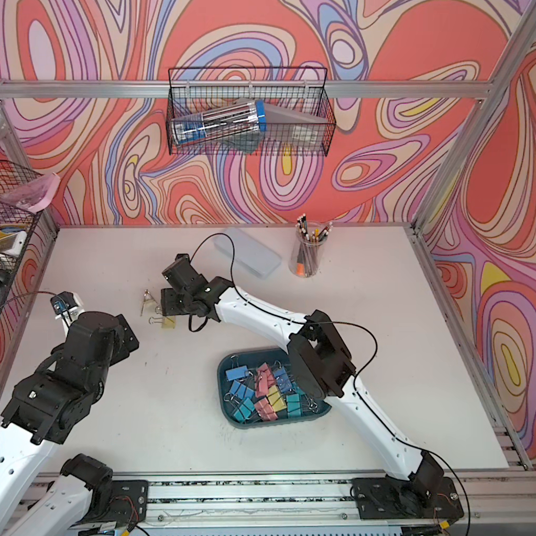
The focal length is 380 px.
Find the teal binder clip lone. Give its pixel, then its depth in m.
(244, 411), 0.841 m
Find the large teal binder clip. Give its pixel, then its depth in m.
(292, 402), 0.857 m
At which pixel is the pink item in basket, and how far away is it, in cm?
(34, 194), 78.9 cm
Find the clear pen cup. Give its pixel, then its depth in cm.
(307, 246), 101.5 cm
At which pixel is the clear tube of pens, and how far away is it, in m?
(250, 115), 0.798 m
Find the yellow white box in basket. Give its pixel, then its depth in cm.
(9, 238), 75.9 cm
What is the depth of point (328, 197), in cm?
119.7
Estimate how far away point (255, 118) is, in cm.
79.3
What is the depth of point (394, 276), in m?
1.11
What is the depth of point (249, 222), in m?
1.27
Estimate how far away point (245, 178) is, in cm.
114.1
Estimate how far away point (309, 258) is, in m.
1.05
